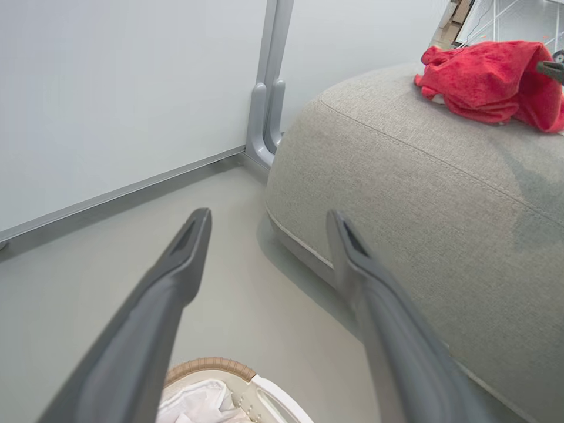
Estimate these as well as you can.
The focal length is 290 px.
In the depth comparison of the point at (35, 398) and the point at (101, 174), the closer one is the point at (35, 398).
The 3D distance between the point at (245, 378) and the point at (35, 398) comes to 29.6 centimetres.
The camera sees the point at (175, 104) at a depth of 52.5 centimetres.
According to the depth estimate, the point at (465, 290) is 33.8 centimetres from the camera.
